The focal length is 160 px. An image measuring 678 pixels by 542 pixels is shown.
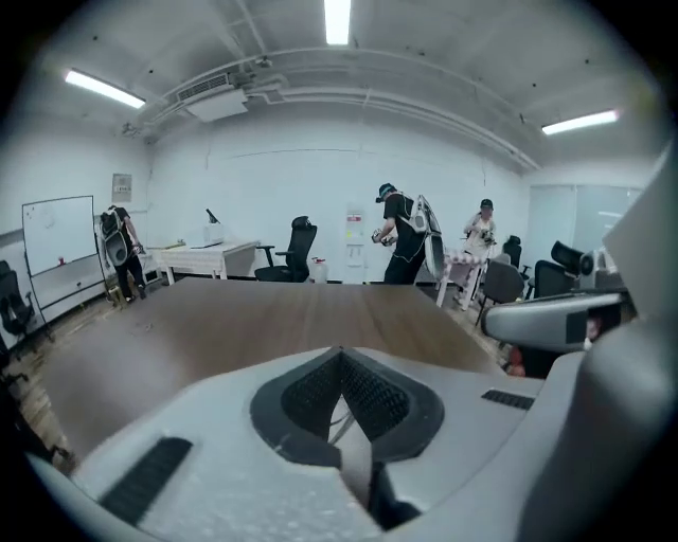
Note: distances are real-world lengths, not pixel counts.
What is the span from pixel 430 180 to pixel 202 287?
301.7 centimetres

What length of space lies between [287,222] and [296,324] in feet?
7.075

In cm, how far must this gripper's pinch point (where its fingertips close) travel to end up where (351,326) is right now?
34.3

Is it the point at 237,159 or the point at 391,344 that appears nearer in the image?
the point at 391,344

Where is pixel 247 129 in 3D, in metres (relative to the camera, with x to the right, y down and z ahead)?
(-1.472, -2.225, 1.883)

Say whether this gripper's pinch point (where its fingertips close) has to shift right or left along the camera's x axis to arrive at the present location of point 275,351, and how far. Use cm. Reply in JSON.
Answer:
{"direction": "left", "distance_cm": 15.2}

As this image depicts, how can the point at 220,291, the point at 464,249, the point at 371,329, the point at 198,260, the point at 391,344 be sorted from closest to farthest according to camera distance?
the point at 391,344 → the point at 371,329 → the point at 220,291 → the point at 198,260 → the point at 464,249

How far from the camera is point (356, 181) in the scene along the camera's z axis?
2.183 meters

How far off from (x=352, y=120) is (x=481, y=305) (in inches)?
135.56

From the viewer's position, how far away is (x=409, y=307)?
0.537m

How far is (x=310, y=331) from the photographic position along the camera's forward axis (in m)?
0.405

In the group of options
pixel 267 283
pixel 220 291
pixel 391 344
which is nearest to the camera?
pixel 391 344

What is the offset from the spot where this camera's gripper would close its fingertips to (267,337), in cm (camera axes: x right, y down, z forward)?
(-19.0, 12.4, 25.9)

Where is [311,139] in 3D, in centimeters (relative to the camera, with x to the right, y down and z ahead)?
(-40.3, -192.5, 200.0)

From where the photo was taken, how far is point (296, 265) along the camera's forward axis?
1.702m

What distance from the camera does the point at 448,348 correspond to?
334 millimetres

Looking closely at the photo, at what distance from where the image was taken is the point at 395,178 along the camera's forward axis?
2177 mm

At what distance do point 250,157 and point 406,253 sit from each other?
2.631 meters

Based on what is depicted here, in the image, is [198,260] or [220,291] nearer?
[220,291]

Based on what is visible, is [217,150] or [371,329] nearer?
[371,329]

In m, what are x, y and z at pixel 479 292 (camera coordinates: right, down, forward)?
(2.409, 0.433, 2.216)

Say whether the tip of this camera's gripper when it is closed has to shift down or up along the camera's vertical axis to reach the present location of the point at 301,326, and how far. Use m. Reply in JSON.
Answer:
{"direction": "down", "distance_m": 0.111}

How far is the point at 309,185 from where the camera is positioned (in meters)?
2.182

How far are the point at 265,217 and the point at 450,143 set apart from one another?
337.1 centimetres

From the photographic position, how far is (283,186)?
216.9 cm

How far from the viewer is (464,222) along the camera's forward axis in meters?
2.360

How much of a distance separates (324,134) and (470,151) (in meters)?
2.631
